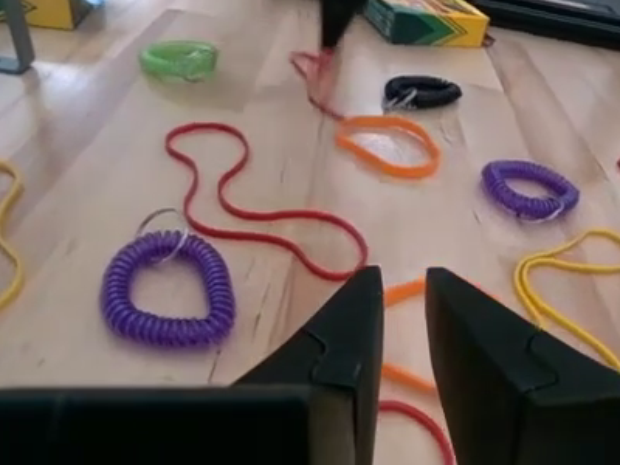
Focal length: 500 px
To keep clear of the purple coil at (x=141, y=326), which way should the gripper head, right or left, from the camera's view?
right
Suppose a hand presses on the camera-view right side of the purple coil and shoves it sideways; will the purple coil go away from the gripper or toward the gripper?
away from the gripper
